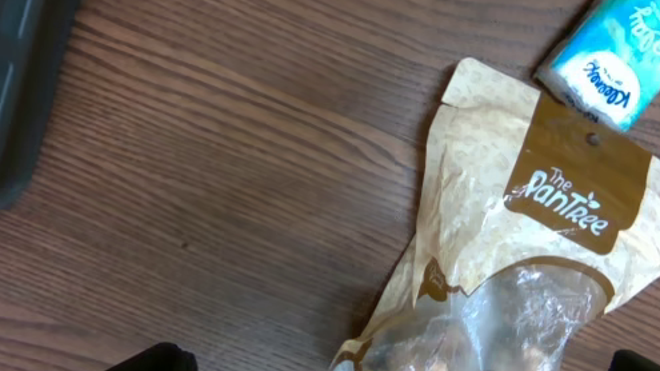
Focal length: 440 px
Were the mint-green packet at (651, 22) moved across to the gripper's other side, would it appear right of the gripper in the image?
no
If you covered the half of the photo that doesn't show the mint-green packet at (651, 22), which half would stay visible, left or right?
right
